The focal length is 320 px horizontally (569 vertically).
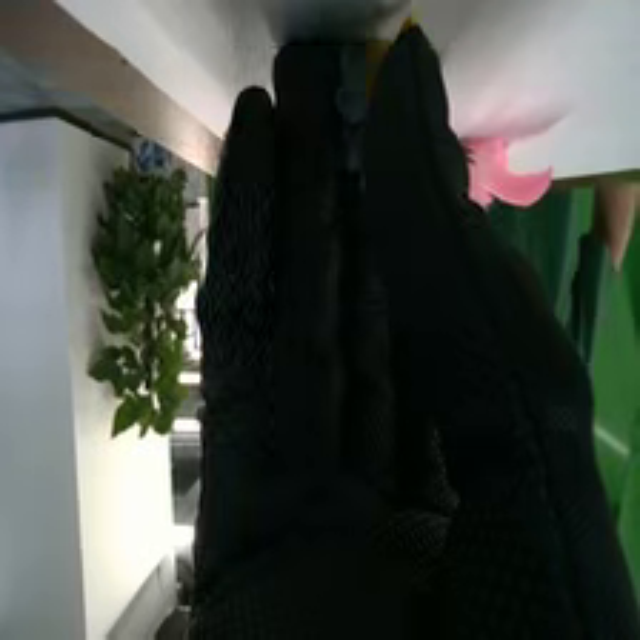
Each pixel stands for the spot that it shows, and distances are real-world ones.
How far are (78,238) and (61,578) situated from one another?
1263mm

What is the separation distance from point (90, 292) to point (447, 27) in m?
2.689

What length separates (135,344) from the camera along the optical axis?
8.300ft

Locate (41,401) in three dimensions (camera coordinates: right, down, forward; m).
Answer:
(-1.815, 0.303, 2.060)

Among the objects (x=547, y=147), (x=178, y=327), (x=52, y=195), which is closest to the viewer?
(x=547, y=147)

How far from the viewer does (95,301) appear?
7.408ft

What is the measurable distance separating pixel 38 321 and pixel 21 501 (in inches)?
26.57

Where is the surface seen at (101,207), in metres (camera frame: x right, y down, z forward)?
(-1.609, -0.452, 2.323)

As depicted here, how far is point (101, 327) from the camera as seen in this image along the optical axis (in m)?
2.298

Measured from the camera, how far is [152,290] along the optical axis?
100.03 inches

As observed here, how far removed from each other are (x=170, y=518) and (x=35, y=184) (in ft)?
6.072

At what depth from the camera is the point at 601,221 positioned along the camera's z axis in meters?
0.780

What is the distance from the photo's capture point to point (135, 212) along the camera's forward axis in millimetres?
2433

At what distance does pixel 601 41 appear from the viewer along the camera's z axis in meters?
0.094

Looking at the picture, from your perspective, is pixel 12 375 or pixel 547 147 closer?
pixel 547 147

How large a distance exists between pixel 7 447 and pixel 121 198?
45.22 inches

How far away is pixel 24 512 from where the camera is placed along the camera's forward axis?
208.5cm

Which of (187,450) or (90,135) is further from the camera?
(187,450)

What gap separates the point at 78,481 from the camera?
6.827ft

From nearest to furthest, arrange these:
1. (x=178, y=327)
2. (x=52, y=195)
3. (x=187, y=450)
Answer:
(x=52, y=195) → (x=178, y=327) → (x=187, y=450)

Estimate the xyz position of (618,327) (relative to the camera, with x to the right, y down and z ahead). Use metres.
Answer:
(1.022, 0.018, 1.107)

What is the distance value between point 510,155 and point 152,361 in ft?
9.283

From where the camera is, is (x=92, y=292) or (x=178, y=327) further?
(x=178, y=327)
